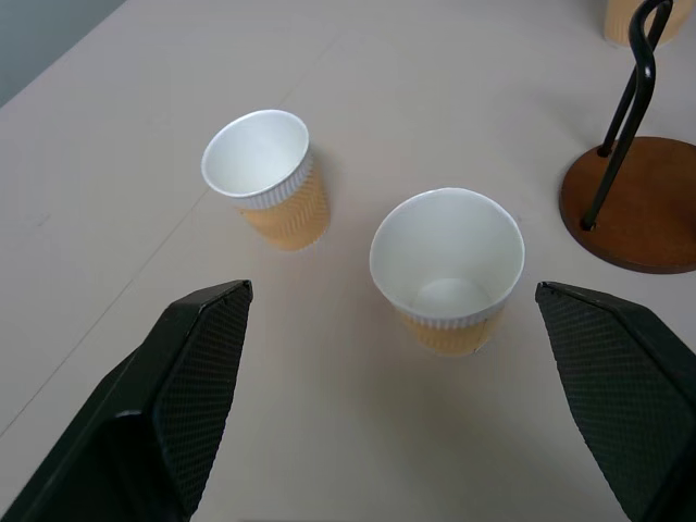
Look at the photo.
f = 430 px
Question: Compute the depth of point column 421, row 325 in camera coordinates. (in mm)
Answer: Depth: 207 mm.

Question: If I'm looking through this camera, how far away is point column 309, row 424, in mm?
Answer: It's about 254 mm away.

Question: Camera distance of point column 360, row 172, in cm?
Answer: I'd estimate 34.6 cm.

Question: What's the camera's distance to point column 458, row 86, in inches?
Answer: 14.3 in.

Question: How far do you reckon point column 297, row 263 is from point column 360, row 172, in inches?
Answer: Close to 3.6 in.

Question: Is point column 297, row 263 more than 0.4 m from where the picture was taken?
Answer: Nope.

